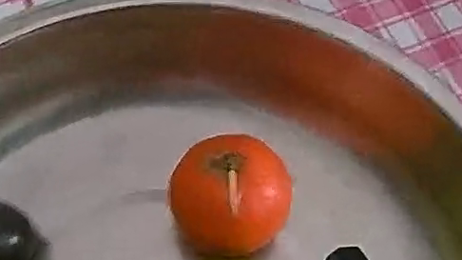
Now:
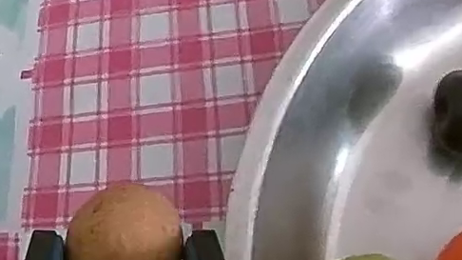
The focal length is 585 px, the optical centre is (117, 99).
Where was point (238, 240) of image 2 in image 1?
out of view
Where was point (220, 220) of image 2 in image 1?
out of view
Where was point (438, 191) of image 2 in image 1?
out of view
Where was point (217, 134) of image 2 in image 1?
out of view
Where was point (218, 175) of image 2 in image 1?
out of view
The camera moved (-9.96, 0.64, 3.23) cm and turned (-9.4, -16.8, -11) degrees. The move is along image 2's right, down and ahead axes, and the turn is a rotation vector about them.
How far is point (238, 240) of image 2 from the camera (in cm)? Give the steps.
Same point in image 1: out of view, so can't triangulate
Depth ≈ 14.4 cm
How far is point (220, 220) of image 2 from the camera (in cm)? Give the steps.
Same point in image 1: out of view, so can't triangulate
Depth ≈ 18.0 cm
